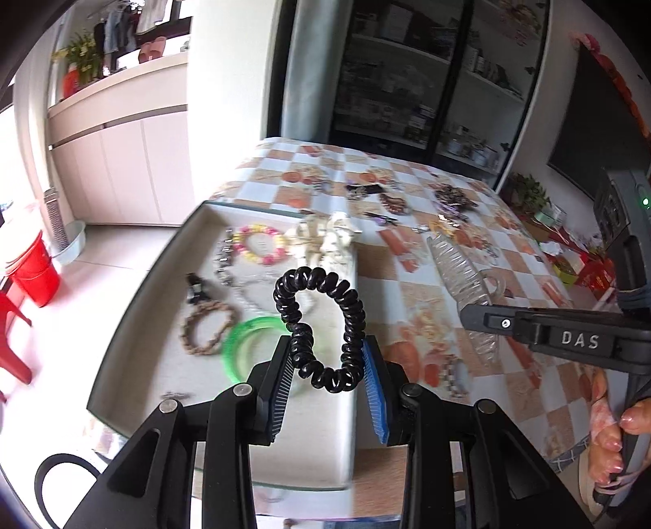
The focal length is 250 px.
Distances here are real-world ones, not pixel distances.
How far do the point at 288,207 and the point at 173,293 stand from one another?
0.743 feet

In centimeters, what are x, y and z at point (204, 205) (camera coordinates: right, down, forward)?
(-17.0, -9.9, 30.3)

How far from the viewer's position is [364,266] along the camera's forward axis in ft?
1.071

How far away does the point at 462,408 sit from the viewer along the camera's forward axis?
0.226ft

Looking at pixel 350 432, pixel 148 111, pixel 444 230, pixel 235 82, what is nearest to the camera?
pixel 350 432

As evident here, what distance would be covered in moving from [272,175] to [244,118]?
1.176ft

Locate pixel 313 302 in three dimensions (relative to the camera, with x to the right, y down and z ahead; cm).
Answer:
(-1.6, 2.6, 26.7)

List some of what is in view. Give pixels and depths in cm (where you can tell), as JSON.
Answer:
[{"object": "cream scrunchie", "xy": [326, 240], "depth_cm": 27.9}, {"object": "green bangle", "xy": [252, 346]}, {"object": "small black clip", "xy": [195, 287], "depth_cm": 22.8}, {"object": "brown braided bracelet", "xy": [208, 328]}, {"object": "tray", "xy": [155, 285], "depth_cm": 22.1}, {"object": "black coil hair tie", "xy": [322, 326]}]

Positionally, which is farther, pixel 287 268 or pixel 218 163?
pixel 218 163

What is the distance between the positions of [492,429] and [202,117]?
2.968 feet

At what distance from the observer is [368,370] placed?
0.324 ft

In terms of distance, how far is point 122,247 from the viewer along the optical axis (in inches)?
39.24

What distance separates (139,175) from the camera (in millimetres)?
838

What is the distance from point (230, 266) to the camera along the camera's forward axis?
276mm

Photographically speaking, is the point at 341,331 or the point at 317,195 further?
the point at 317,195

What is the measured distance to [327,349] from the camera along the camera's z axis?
0.232 m

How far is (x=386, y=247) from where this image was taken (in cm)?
36.2

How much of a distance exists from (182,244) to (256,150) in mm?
403
